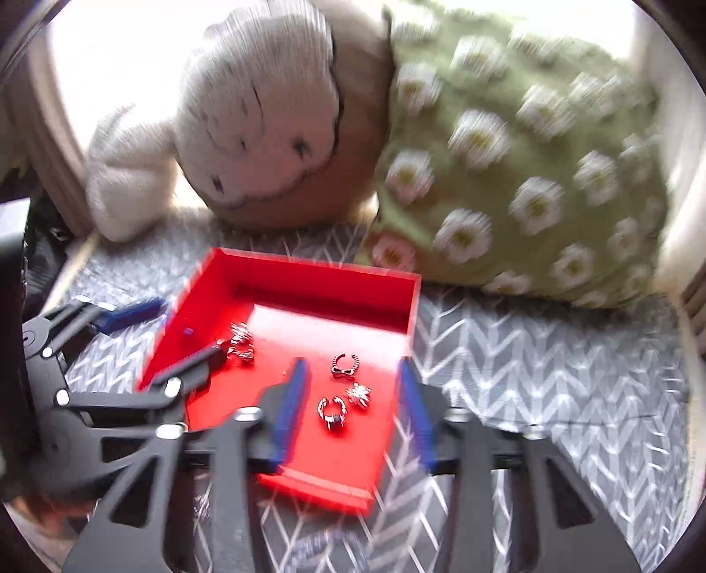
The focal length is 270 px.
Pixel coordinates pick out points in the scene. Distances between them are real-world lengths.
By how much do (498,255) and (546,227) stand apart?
0.055 meters

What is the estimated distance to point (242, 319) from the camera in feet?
0.895

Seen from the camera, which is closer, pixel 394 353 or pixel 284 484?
pixel 284 484

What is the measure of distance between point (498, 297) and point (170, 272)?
0.428 metres

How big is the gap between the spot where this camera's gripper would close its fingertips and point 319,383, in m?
0.109

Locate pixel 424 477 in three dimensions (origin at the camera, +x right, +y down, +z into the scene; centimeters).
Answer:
(5.7, 14.3, 17.0)

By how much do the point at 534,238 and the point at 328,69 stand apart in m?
0.251

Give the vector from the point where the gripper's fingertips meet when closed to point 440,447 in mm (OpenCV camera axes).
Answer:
(25, 9, -62)

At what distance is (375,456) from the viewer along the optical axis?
0.184 m

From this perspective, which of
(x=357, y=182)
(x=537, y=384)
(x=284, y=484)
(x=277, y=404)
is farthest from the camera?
(x=357, y=182)

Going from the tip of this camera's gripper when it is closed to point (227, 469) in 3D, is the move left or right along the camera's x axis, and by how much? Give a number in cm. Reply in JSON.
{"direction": "left", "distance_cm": 3.2}

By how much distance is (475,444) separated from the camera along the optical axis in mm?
62

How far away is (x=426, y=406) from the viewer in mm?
83

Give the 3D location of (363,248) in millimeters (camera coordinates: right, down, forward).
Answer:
(13, -49, 292)

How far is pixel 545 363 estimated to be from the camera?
21.1 cm

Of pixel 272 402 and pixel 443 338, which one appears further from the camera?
pixel 443 338

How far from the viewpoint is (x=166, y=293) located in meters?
0.309

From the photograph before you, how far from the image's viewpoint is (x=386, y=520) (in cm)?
15.1

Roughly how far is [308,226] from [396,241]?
0.144 m

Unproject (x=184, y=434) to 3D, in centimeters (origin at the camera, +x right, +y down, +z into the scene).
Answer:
(-5.1, 4.3, 6.3)

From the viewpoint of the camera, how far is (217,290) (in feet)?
0.885

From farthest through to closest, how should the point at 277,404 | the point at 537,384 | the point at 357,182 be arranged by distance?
the point at 357,182 > the point at 537,384 > the point at 277,404

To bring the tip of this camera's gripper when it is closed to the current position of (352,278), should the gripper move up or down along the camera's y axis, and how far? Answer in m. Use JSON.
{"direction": "up", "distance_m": 0.049}

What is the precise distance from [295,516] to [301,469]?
43 mm

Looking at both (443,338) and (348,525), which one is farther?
(443,338)

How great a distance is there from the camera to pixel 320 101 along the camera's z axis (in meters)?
0.219

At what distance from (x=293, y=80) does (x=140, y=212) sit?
0.358 metres
